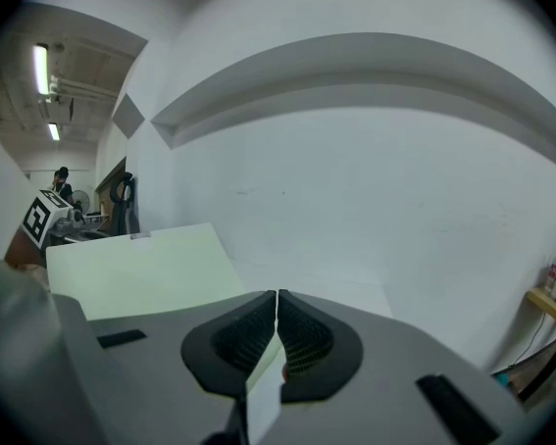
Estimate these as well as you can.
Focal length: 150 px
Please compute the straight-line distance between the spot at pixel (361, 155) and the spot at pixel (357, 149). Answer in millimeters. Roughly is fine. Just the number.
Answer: 21
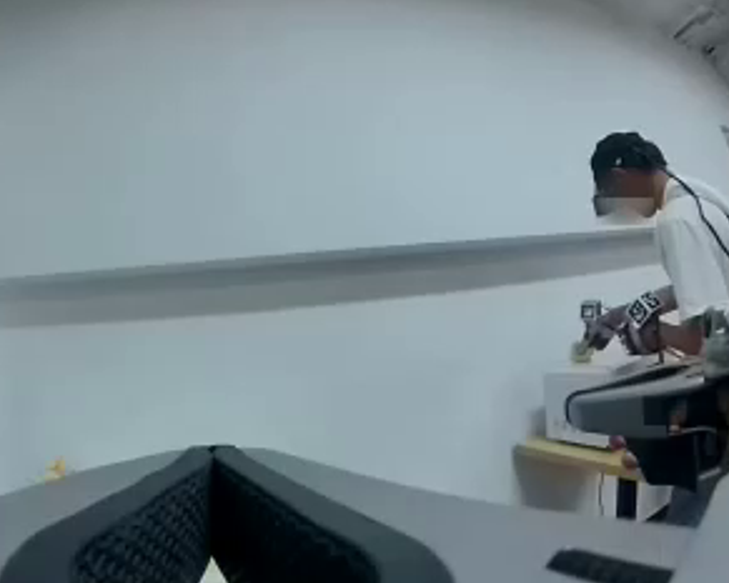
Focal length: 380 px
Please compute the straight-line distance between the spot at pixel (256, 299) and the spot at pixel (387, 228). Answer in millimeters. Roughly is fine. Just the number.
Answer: 489
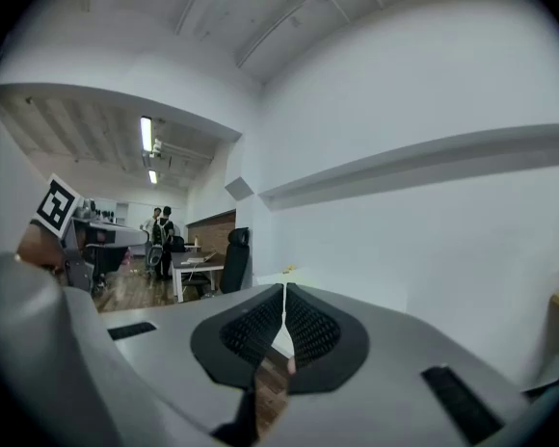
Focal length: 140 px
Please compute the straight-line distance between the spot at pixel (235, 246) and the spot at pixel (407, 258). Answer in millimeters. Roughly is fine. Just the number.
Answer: 1276
